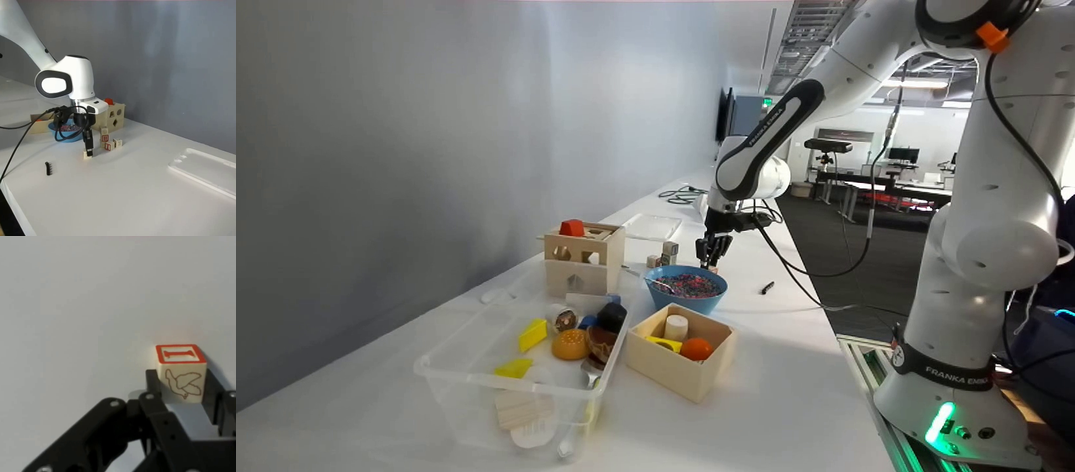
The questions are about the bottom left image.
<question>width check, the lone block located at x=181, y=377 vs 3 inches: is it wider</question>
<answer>no</answer>
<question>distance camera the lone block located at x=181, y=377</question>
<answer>0.148 metres</answer>
